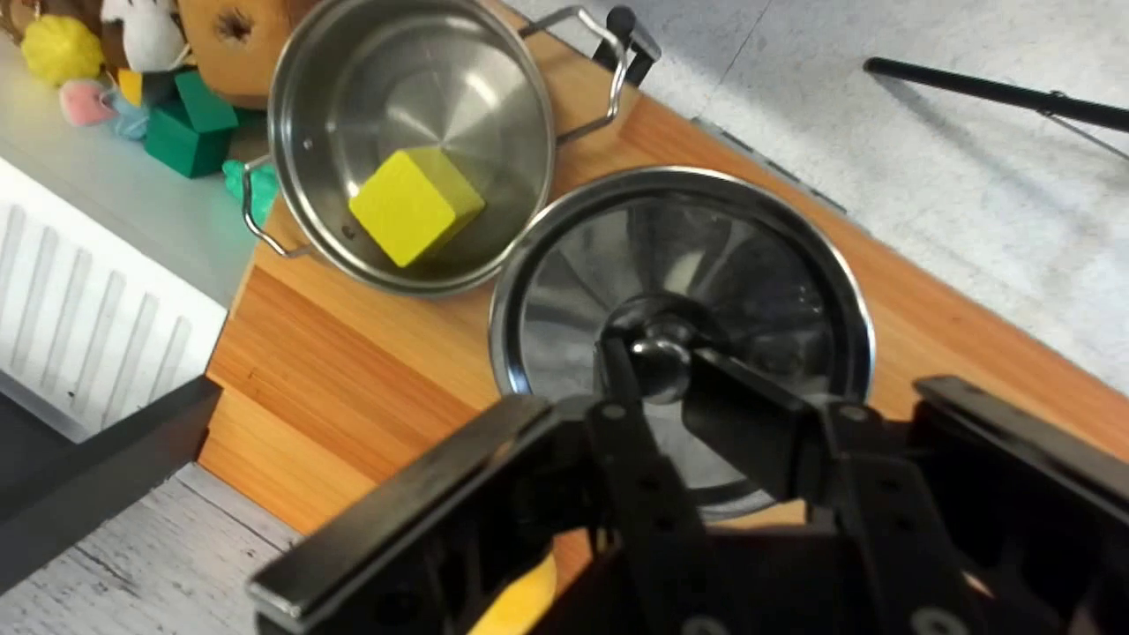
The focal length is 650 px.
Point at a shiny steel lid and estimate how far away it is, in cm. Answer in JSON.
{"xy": [668, 241], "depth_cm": 17.3}
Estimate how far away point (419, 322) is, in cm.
26.6
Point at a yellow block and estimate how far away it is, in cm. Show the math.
Location: (417, 201)
Opposite edges: (373, 238), (454, 167)
Size in the image = √((454 − 373)² + (238 − 167)²) = 108 px
True size ≈ 3.9 cm
Depth = focal length × true size / size in the image = 650 × 3.9 / 108 = 23.5 cm
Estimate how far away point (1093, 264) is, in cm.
71.6
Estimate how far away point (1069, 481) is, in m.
0.10
